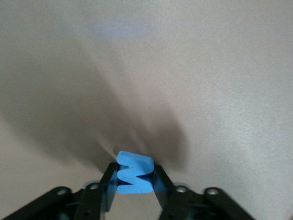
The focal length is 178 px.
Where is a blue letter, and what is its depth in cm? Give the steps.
Pixel: (134, 174)
Opposite edges: (117, 172), (153, 172)
Apparent size = 153 - 117 = 36 px
Physical size ≈ 3.0 cm
Distance = focal length * physical size / apparent size = 178 * 3.0 / 36 = 14.8 cm
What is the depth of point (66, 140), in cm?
15.1
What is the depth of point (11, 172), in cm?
16.5
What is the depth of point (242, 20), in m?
0.12
